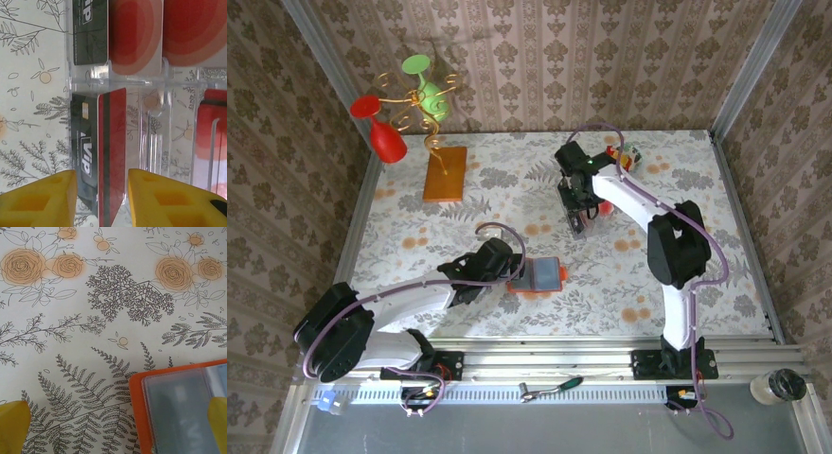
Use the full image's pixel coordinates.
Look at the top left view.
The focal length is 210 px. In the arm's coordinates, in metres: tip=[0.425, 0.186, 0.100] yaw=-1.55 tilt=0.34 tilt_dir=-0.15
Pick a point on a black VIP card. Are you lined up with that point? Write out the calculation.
Black VIP card: pixel (85, 148)
Going straight down, the gripper lands at: (97, 146)
Error right in the image ≈ -0.008 m
Error up in the image ≈ -0.005 m
Image right, in the arm's axes = (cos(yaw), sin(yaw)) = (cos(-1.55), sin(-1.55)) = (0.021, -1.000)
Image up, in the arm's axes = (-sin(yaw), cos(yaw)) = (1.000, 0.021)
Move = error right × image right + error up × image up = -0.008 × (0.021, -1.000) + (-0.005) × (1.000, 0.021) = (-0.005, 0.008) m
Target = tip + move = (0.425, 0.186) + (-0.005, 0.008) = (0.420, 0.194) m
Length of the move = √((-0.005)² + 0.008²) = 0.009 m
Lined up (within 0.02 m)? 0.009 < 0.02, so yes
